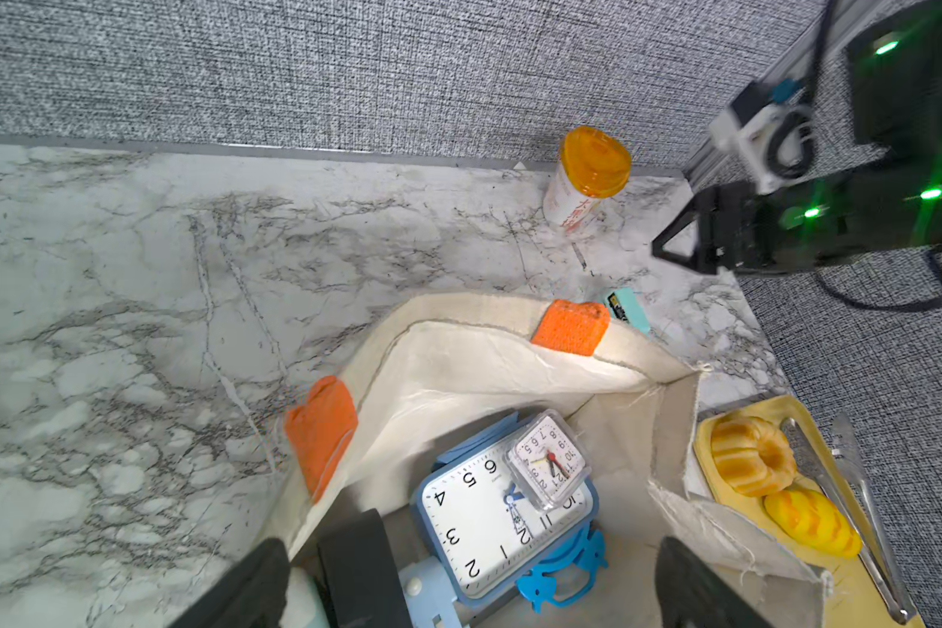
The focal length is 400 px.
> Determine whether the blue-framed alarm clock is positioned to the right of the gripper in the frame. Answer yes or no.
yes
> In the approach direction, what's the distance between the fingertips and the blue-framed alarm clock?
approx. 16.4 cm
